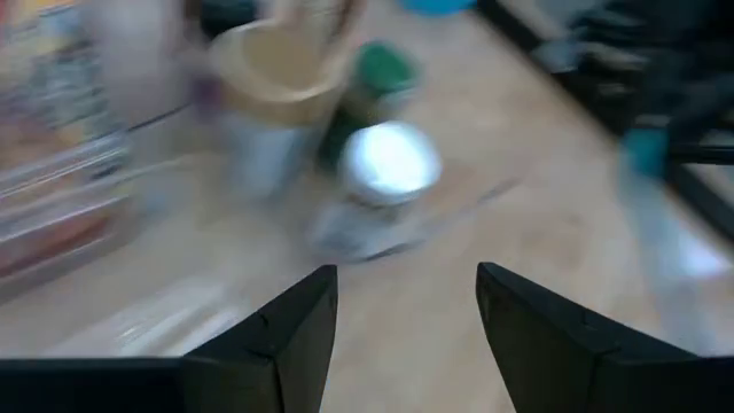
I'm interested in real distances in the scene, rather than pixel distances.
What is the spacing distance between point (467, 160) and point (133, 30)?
32.7cm

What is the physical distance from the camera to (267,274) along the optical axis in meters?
0.251

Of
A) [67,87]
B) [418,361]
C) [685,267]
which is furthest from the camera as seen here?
[685,267]

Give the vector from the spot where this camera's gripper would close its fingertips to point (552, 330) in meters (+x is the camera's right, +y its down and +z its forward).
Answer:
(0.024, 0.003, -0.041)

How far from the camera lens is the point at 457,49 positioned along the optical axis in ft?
1.628

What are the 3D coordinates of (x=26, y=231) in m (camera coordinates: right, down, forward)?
(-0.161, 0.010, 0.172)

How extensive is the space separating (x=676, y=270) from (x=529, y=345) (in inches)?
19.23

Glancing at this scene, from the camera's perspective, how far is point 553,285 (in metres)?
0.348

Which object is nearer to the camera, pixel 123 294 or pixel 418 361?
pixel 123 294

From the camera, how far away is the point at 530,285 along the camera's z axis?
0.288 feet

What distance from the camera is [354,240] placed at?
233 mm

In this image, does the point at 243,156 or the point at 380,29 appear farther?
the point at 380,29

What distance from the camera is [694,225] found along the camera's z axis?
0.502 metres

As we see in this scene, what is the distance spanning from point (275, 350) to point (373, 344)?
0.681ft

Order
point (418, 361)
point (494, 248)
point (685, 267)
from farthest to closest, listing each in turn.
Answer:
1. point (685, 267)
2. point (494, 248)
3. point (418, 361)

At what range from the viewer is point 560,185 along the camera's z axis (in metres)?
0.432

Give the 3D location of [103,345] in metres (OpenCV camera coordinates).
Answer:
(-0.144, 0.073, 0.199)

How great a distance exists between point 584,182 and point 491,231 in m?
0.185

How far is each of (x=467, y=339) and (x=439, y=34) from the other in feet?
1.304

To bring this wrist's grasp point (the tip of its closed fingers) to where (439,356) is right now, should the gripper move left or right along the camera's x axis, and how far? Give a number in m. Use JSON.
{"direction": "right", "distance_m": 0.041}

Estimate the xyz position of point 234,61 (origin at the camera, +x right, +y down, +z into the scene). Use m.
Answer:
(-0.065, -0.072, 0.178)

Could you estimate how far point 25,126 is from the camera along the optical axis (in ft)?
0.561

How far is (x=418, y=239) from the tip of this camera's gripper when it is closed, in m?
0.207

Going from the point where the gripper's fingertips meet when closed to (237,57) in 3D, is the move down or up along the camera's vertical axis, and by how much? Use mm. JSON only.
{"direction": "up", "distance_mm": 93}

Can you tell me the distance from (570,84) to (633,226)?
228 mm

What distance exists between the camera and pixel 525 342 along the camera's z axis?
0.078 metres
